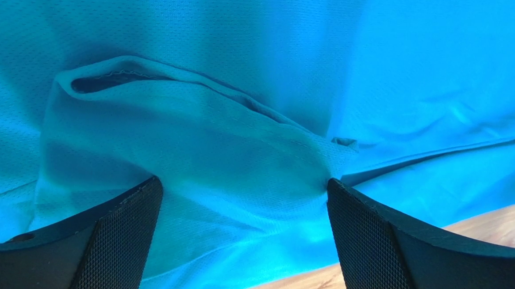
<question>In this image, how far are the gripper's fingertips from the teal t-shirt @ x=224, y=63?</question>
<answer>60 millimeters</answer>
